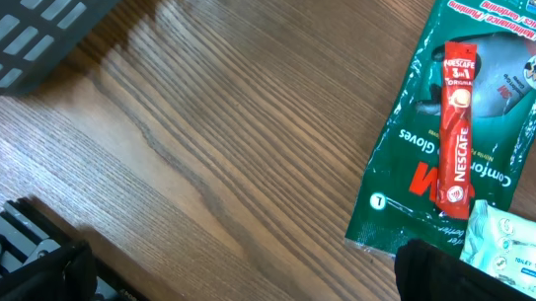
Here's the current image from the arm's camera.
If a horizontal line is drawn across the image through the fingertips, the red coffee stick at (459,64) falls above it.
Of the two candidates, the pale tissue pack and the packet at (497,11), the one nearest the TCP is the pale tissue pack.
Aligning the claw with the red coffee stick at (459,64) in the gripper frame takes 18.5 cm right and 1.1 cm up.
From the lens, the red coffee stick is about 28.1 cm away.
